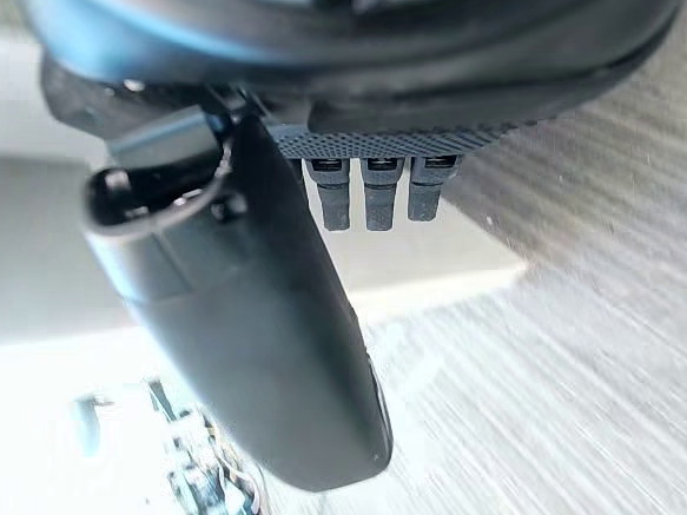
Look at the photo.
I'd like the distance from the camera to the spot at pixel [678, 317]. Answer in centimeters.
47.2cm
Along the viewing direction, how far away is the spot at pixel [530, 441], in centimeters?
63.7cm
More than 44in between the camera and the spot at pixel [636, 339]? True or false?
False
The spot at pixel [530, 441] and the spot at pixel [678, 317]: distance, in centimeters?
32.4cm
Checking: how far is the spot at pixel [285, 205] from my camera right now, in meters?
0.056m
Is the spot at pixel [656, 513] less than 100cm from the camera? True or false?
True
